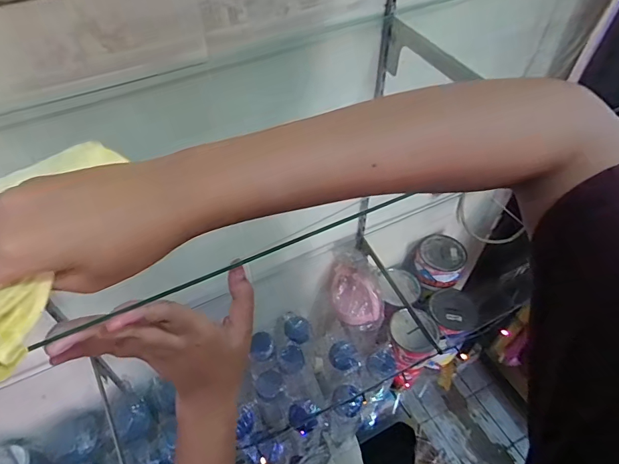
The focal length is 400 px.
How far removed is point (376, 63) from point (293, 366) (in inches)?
23.04

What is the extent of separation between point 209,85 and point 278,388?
0.572 meters

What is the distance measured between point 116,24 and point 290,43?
177 millimetres

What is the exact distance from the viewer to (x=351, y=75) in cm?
51.4

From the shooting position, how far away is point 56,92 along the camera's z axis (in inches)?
14.42

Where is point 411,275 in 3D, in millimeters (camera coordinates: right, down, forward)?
(236, 102, 935)

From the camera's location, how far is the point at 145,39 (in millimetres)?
370

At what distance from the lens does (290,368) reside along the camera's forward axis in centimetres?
80.6

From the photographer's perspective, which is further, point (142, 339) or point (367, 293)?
point (367, 293)

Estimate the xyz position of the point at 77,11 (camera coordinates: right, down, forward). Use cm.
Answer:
(-19.8, -18.7, 33.3)

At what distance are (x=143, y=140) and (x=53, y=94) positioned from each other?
8.9 centimetres

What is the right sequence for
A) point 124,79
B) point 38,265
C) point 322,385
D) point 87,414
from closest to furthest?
point 38,265 < point 124,79 < point 87,414 < point 322,385

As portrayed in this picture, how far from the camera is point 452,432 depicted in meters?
1.421

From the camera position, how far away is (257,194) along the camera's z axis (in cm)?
19.8

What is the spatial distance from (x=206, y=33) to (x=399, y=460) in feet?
4.628

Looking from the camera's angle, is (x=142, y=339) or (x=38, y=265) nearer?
(x=38, y=265)

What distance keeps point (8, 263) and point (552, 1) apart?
75.8cm

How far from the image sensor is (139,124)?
1.352ft

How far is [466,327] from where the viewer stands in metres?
0.851

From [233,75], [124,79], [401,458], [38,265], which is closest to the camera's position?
[38,265]

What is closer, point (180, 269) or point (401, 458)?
point (180, 269)

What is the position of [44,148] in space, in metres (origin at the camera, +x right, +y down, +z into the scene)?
(-0.267, -0.084, 0.390)

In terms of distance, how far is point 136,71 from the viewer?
1.257 ft
